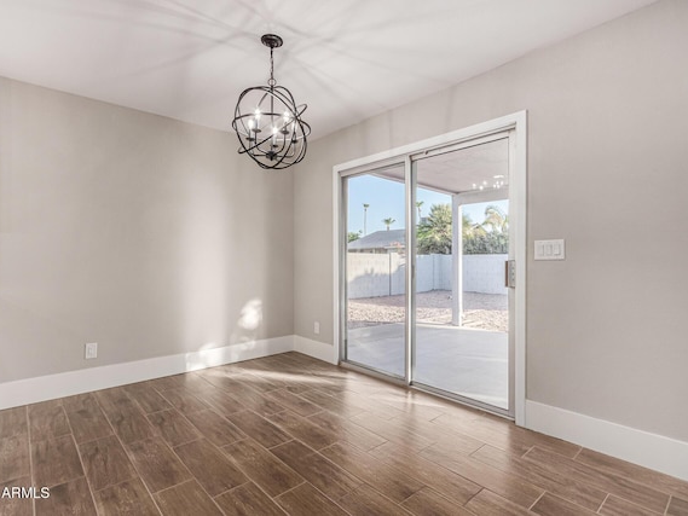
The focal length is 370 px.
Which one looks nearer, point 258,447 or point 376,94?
point 258,447

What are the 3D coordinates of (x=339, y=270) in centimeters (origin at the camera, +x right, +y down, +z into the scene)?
(-5, 13, 408)

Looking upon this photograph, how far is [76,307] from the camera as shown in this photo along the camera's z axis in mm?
3204

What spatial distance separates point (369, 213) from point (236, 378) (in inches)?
83.8

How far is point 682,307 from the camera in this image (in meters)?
1.92

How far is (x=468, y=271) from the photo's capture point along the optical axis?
2.98 m

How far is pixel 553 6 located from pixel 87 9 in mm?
2640

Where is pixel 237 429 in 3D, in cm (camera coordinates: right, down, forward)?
(-73, 117, 252)

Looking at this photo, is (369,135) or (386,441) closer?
(386,441)

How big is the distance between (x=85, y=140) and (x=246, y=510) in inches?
128

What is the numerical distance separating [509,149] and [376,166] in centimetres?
138

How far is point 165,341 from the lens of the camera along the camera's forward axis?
3.68 m

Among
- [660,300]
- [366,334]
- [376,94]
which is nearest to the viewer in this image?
[660,300]

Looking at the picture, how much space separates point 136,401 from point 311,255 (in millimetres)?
2273

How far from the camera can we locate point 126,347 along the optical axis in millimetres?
3459

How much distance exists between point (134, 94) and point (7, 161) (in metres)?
1.09

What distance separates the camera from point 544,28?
224cm

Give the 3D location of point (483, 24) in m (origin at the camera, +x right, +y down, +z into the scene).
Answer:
(0.85, -1.42, 2.22)

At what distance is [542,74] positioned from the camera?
2456 millimetres

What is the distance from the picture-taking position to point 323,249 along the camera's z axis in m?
4.28

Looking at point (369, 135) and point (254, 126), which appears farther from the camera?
point (369, 135)

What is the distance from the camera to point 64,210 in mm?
3170

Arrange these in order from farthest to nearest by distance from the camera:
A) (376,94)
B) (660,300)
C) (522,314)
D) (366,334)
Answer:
(366,334) > (376,94) > (522,314) > (660,300)
